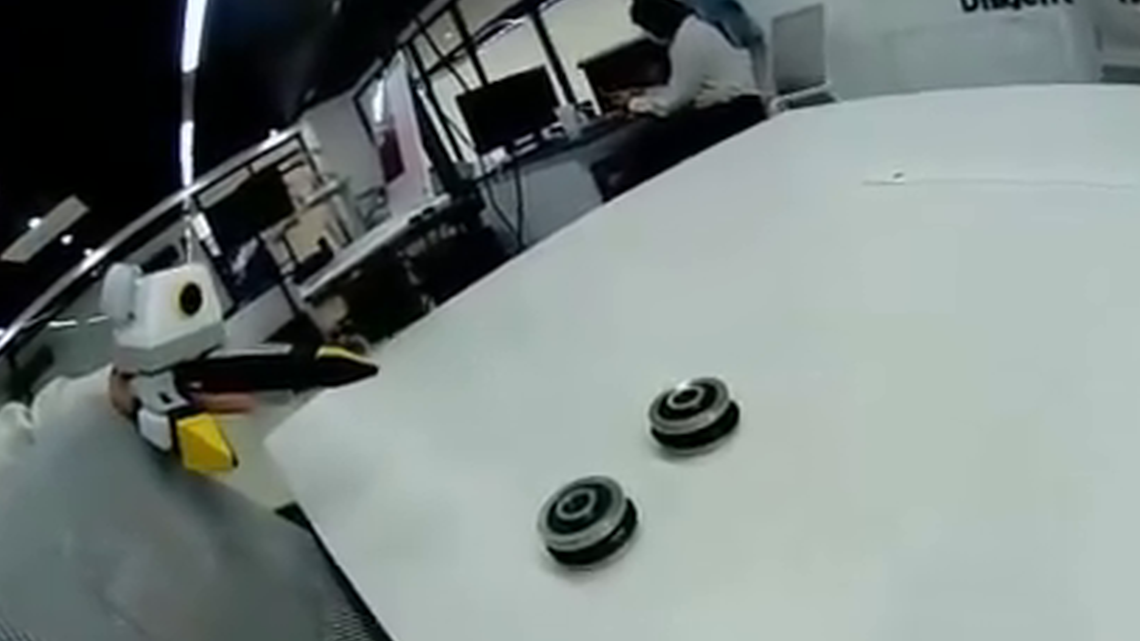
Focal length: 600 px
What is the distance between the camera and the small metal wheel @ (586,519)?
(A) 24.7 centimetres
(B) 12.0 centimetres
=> A
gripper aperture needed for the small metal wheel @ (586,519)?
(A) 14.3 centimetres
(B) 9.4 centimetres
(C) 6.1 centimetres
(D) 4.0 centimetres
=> D
